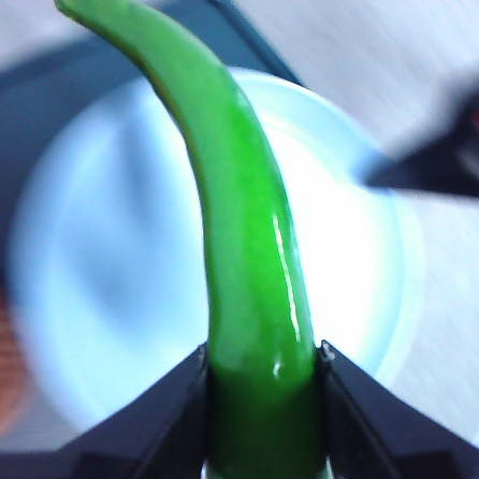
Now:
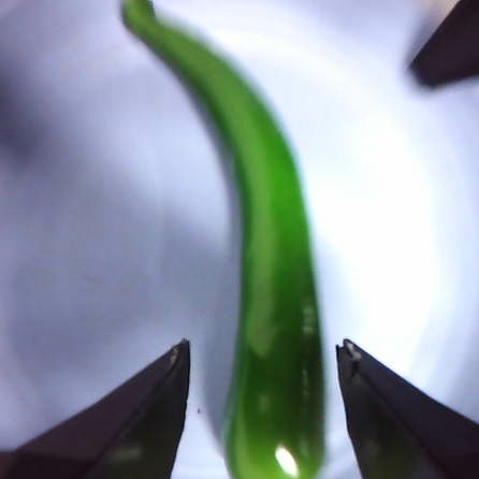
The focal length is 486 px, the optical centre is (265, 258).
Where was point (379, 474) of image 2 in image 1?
on the gripper
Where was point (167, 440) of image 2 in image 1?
on the gripper
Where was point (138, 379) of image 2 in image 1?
on the gripper
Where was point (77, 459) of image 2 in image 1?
on the gripper
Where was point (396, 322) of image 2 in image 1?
hidden
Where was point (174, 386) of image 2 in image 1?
on the gripper
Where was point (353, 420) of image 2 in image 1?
on the gripper
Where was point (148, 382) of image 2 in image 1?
on the gripper
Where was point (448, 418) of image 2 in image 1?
on the gripper
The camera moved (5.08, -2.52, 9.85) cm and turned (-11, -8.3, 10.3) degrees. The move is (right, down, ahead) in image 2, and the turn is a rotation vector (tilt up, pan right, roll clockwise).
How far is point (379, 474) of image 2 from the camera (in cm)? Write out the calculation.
In image 1: it moves with the camera, so can't triangulate
Estimated depth ≈ 10.1 cm
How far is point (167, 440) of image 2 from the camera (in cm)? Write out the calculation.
In image 1: it moves with the camera, so can't triangulate
Estimated depth ≈ 11.0 cm
